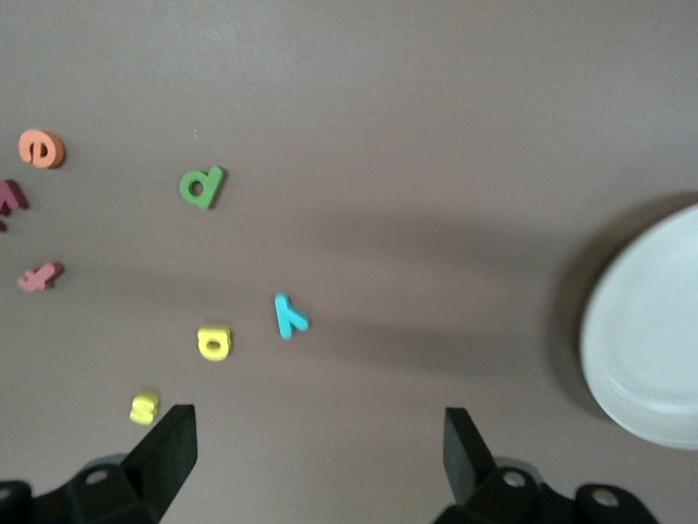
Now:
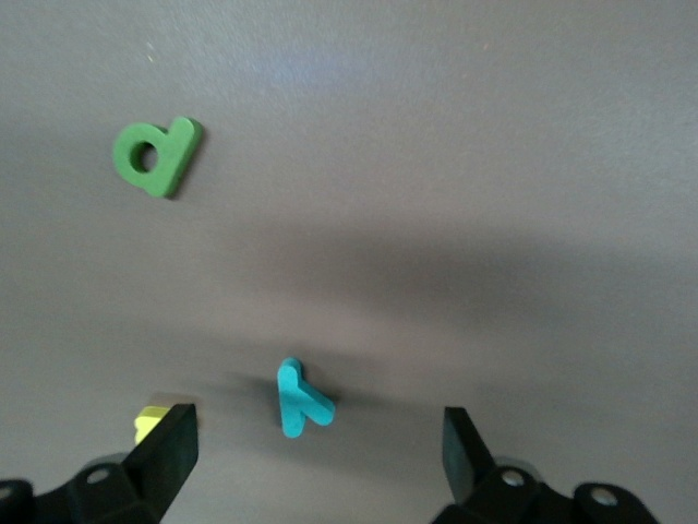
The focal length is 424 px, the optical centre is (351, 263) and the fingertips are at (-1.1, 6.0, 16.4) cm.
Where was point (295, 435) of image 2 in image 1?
[287, 337]
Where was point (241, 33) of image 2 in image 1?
[247, 121]
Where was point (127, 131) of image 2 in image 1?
[187, 175]
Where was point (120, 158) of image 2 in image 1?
[183, 190]
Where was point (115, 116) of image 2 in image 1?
[178, 166]
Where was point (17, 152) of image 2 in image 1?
[125, 187]
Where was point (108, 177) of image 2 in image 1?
[175, 199]
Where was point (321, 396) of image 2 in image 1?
[301, 314]
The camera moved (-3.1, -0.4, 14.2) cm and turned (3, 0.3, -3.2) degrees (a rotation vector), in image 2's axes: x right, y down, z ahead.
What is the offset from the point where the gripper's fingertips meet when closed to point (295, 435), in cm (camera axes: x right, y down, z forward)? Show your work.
Same point in image 1: (287, 337)
Lens distortion: small
Corrected for the turn = (287, 337) rotated by (-3, -0.3, 3.2) degrees = (279, 356)
Parallax in y = 356 - 435 = -79 px
Pixels from centre = 356 - 263 = 93 px
Depth = (focal length × move down - pixels from centre × move ahead) / parallax = (424 × (-0.4) - 93 × 14.2) / (-79) = (-169.6 - 1320.6) / (-79) = -1490.2 / (-79) = 18.9 cm
Right of the camera = (x - centre x) × depth / focal length = (295 - 351) × 18.9 / 424 = -2.5 cm
Down from the camera = (y - centre y) × depth / focal length = (435 - 263) × 18.9 / 424 = 7.7 cm
Offset = (right, down, depth) - fingertips = (-2.5, 7.7, 18.9) - (-1.1, 6.0, 16.4) = (-1.4, 1.7, 2.5) cm
Between the fingers? no
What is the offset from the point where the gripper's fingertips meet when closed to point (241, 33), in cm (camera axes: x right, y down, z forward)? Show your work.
Same point in image 1: (247, 121)
Lens distortion: small
Corrected for the turn = (247, 121) rotated by (-3, -0.3, 3.2) degrees = (254, 140)
Parallax in y = 140 - 33 = 107 px
Pixels from centre = 140 - 263 = -123 px
Depth = (focal length × move down - pixels from centre × move ahead) / parallax = (424 × (-0.4) - (-123) × 14.2) / 107 = (-169.6 - (-1746.6)) / 107 = 1577 / 107 = 14.7 cm
Right of the camera = (x - centre x) × depth / focal length = (241 - 351) × 14.7 / 424 = -3.8 cm
Down from the camera = (y - centre y) × depth / focal length = (33 - 263) × 14.7 / 424 = -8.0 cm
Offset = (right, down, depth) - fingertips = (-3.8, -8.0, 14.7) - (-1.1, 6.0, 16.4) = (-2.7, -14.0, -1.7) cm
Between the fingers? no
